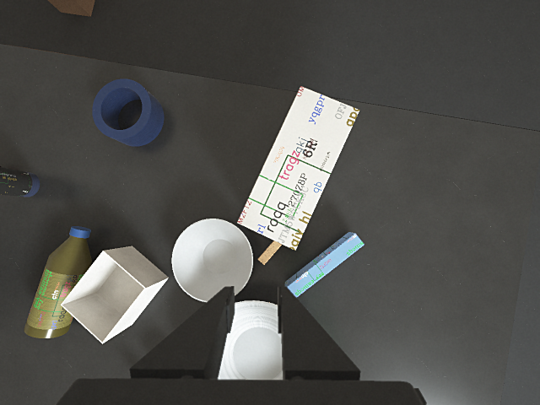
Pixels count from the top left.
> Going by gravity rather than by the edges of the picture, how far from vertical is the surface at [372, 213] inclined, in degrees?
90°
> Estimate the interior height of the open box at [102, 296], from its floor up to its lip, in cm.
7.6 centimetres
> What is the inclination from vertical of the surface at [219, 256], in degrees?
90°
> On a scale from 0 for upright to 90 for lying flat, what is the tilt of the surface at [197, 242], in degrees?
43°
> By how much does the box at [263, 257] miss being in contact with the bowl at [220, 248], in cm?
0.8 centimetres
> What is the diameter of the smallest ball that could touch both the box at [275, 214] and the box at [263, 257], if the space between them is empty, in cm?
0.6 centimetres
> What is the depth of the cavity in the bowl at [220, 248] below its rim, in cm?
4.6 centimetres
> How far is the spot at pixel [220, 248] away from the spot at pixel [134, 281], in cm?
17.3 centimetres
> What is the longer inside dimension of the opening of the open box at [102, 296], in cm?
10.5 centimetres
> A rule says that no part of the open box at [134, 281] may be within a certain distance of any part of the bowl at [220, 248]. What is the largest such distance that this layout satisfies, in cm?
3.7 centimetres
